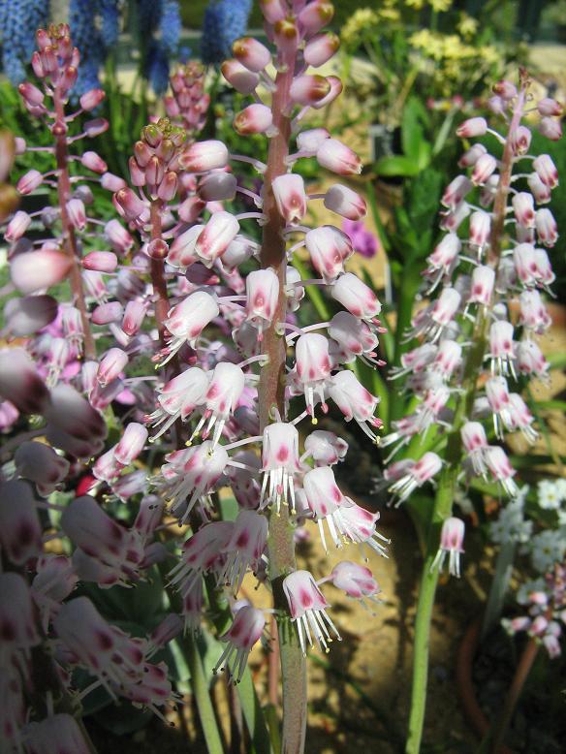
How far is the green stem @ (498, 586) away from the bell-shaped flower @ (279, 463)?
A) 5.9 inches
B) 1.6 inches
C) 3.0 inches
Answer: A) 5.9 inches
Can you estimate how wide the bell-shaped flower @ (279, 463) actually is in inches?
Answer: 0.3 inches
What is the maximum extent of the bell-shaped flower @ (279, 463) in inches?
Answer: 0.7 inches
What does the green stem @ (498, 586) measure across in inches?
Answer: 0.2 inches
